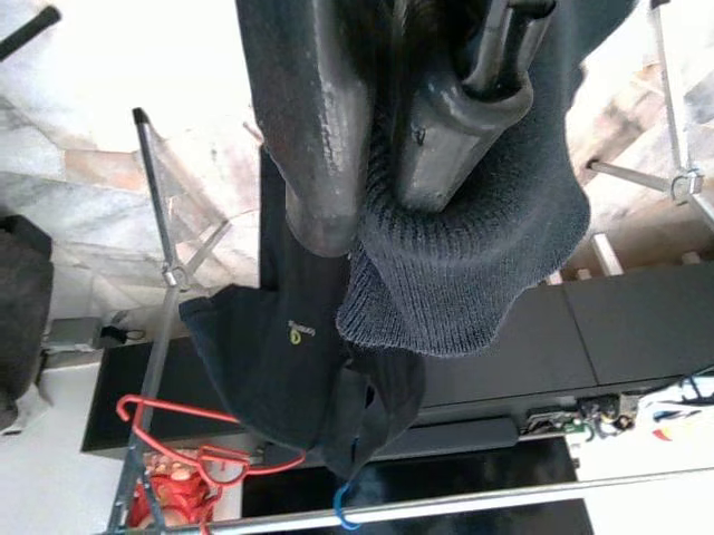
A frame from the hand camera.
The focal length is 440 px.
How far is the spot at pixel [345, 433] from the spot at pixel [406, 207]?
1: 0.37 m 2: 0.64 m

2: 0.64 m

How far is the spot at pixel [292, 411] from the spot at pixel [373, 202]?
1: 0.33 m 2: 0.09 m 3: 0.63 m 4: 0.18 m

3: 0.63 m

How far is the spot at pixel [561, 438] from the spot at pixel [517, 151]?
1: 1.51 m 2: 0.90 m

1: 1.51 m

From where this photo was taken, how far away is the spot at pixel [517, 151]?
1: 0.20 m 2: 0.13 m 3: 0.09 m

3: 0.09 m

